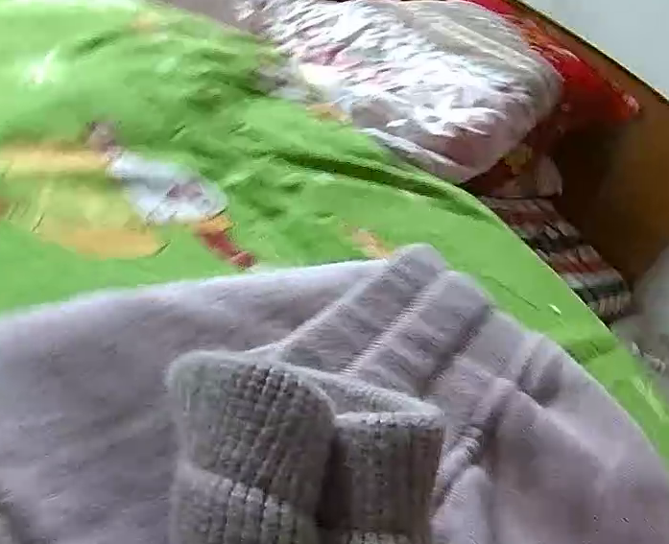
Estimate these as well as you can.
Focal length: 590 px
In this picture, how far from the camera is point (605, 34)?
1.452 m
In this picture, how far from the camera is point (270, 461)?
0.068 m
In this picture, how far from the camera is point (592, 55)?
1.454 m
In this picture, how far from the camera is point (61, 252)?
0.244 m
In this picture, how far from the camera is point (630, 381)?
0.463 m
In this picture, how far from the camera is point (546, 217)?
1.426 m
